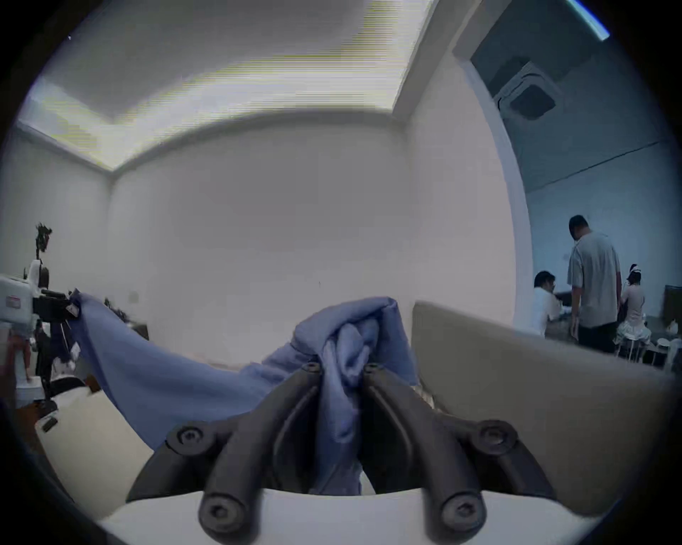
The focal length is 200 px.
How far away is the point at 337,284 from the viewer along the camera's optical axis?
1.326 m

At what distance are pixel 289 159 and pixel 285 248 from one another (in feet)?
2.239

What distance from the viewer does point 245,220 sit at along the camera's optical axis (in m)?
1.305

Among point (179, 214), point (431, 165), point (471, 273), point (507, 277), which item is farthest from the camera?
point (179, 214)

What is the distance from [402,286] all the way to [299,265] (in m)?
0.709

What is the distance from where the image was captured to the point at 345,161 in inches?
52.67

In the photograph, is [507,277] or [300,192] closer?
[507,277]

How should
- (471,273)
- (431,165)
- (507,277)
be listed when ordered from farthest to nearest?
1. (431,165)
2. (471,273)
3. (507,277)

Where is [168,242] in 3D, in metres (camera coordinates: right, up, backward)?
(-1.433, 0.257, -1.274)

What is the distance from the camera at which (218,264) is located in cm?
129.3

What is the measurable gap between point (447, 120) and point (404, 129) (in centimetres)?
68.3

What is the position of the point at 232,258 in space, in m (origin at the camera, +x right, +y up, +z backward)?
(-0.764, 0.102, -1.298)

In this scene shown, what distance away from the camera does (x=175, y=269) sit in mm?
1274

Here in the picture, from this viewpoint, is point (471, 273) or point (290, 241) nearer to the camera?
point (471, 273)

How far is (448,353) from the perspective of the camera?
0.825m

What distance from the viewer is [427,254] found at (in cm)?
123.8

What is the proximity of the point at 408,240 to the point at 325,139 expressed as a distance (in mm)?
988

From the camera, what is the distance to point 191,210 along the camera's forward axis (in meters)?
1.286

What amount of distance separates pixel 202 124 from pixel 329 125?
1.197 meters

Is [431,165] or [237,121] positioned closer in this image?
[431,165]

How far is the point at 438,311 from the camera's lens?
0.986 metres

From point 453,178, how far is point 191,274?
72.56 inches

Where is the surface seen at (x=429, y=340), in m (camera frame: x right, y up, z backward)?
(0.505, -0.384, -1.046)
